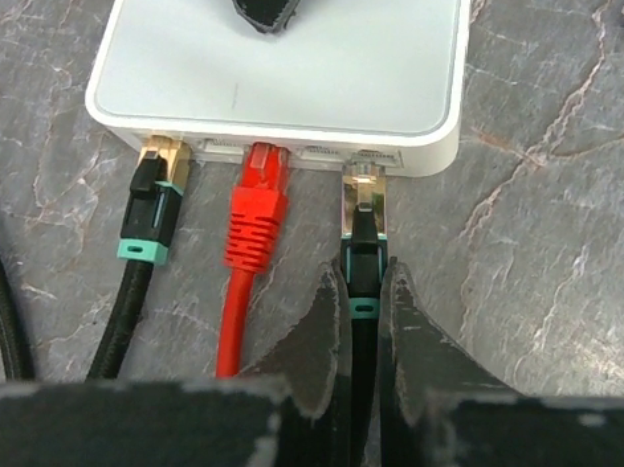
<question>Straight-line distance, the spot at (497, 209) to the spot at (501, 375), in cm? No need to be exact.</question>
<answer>4</answer>
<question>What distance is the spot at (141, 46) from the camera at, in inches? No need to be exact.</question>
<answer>6</answer>
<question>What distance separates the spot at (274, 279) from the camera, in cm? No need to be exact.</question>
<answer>16</answer>
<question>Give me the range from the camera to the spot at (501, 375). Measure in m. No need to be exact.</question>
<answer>0.14</answer>
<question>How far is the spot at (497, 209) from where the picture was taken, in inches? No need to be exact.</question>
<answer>6</answer>
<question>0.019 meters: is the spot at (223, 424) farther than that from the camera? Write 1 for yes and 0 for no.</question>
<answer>1</answer>
